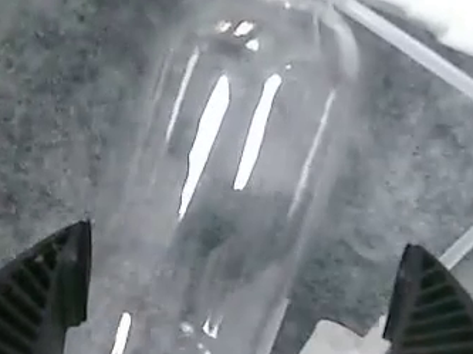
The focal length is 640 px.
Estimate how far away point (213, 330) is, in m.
0.15
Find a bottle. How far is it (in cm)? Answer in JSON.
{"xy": [213, 205], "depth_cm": 14.9}
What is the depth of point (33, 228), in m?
0.16
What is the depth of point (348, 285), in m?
0.15
